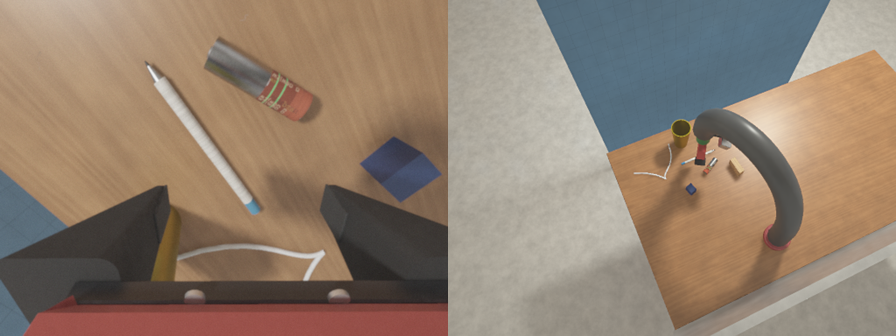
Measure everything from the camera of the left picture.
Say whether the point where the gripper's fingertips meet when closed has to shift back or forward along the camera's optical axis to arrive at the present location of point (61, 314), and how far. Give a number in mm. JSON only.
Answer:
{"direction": "back", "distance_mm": 61}

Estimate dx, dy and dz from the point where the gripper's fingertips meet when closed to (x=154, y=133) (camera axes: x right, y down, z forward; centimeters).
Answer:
(-6.4, -4.0, 7.4)

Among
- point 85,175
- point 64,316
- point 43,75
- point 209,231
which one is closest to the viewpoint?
point 64,316

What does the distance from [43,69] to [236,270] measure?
0.782 ft

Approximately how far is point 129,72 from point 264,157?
11.6 centimetres

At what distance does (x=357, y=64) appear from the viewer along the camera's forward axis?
0.160m

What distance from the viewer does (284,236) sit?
23.0 centimetres

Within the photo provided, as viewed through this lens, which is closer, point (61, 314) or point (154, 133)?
point (61, 314)

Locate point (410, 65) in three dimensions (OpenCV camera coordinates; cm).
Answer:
(12.3, -6.8, 15.9)

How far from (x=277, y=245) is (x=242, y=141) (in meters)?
0.115

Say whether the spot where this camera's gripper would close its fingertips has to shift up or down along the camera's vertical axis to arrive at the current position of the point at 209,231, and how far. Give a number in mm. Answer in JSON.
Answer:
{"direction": "down", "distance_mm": 47}

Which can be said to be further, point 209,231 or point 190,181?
point 209,231

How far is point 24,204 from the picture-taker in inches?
21.37

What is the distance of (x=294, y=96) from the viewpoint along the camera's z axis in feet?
0.494

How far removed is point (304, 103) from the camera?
15.2cm

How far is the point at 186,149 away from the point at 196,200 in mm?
49

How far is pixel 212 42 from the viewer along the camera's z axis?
0.156 m

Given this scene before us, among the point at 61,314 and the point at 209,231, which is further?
the point at 209,231

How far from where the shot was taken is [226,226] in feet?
0.741

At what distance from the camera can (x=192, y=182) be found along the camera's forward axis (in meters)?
0.205

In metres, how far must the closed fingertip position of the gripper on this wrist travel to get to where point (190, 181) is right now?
0.100

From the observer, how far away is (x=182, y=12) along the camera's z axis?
14.9 cm

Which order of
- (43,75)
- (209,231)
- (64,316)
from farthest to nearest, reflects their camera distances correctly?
(209,231) → (43,75) → (64,316)

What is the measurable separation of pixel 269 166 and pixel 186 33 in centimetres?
11.2

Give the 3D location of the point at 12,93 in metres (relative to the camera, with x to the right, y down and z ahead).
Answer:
(-0.152, -0.054, 0.174)

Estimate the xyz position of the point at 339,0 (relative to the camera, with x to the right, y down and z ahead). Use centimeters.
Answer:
(6.9, -10.0, 14.4)

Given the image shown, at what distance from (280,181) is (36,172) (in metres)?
0.207
